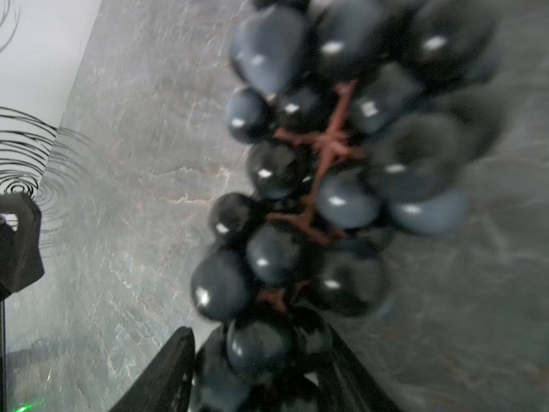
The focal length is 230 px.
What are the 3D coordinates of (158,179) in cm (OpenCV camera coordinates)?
(-9.9, -2.1, 18.5)

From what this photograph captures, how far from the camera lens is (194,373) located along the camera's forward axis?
0.074 m

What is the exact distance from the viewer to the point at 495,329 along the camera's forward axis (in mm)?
75

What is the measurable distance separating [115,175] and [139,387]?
0.228 metres

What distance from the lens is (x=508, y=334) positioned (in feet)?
0.243

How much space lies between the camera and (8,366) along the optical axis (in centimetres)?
33.6

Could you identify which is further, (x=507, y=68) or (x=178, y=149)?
(x=178, y=149)

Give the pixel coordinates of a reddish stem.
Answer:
[329, 149]

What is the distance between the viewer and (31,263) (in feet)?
0.457

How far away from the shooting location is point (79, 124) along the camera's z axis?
1.048ft

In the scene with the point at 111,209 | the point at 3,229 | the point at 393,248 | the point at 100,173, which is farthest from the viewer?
the point at 100,173

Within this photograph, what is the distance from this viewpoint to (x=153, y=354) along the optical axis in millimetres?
155

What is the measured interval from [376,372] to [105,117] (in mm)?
346

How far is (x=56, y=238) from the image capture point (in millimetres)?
301

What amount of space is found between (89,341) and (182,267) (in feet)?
0.496

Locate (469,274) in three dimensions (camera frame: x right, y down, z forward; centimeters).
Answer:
(6.1, 2.0, 8.0)

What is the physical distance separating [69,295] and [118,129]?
189mm

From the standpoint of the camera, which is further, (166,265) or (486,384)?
(166,265)
